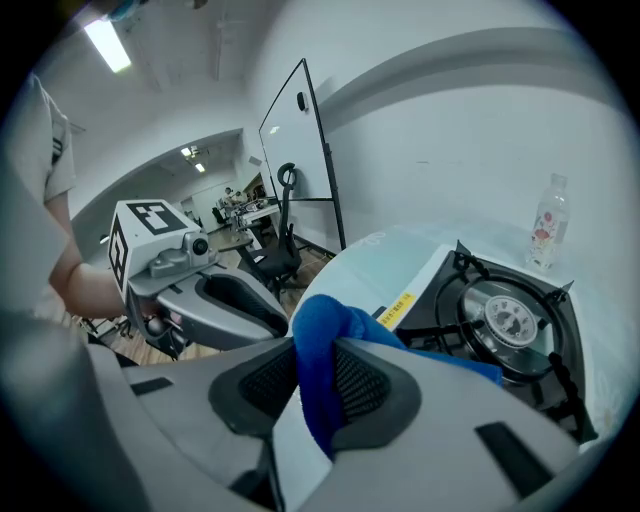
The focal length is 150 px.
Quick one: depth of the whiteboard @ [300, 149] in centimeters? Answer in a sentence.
The whiteboard @ [300, 149] lies at roughly 90.9 cm from the camera.
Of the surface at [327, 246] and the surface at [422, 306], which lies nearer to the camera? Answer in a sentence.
Comparing how far the surface at [327, 246] and the surface at [422, 306] are from the camera, the nearer is the surface at [422, 306].
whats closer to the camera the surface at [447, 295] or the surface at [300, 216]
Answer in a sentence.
When the surface at [447, 295] and the surface at [300, 216] are compared by distance to the camera, the closer is the surface at [447, 295].
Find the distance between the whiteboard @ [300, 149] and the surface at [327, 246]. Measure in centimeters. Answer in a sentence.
The whiteboard @ [300, 149] and the surface at [327, 246] are 115.2 cm apart.
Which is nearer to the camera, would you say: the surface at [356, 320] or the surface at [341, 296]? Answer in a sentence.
Weighing the surface at [356, 320] against the surface at [341, 296] for camera distance, the nearer is the surface at [356, 320].
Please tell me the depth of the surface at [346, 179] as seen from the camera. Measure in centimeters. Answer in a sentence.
The camera is separated from the surface at [346, 179] by 112.8 cm.
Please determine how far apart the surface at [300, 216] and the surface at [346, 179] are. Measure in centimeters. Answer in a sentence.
From the surface at [300, 216] to the surface at [346, 179] it is 117.7 cm.
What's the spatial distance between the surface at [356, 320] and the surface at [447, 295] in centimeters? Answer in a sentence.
The surface at [447, 295] lies at a distance from the surface at [356, 320] of about 12.0 cm.
